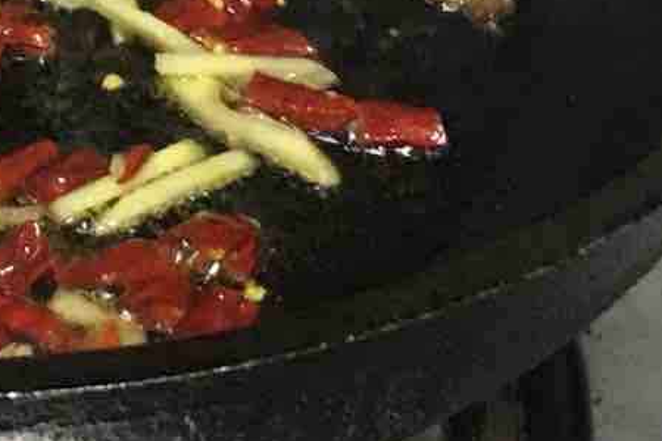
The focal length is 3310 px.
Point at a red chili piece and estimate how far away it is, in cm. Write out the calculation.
Location: (346, 116)
Endpoints: (240, 93), (447, 140)
Apparent span = √((447 − 240)² + (140 − 93)²) = 212 px
Real span ≈ 3.3 cm
Distance from the camera = focal length × real span ÷ apparent span = 3310 × 3.3 ÷ 212 = 51.5 cm
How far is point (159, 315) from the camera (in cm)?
47.3
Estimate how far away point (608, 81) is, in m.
0.504
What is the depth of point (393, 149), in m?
0.503
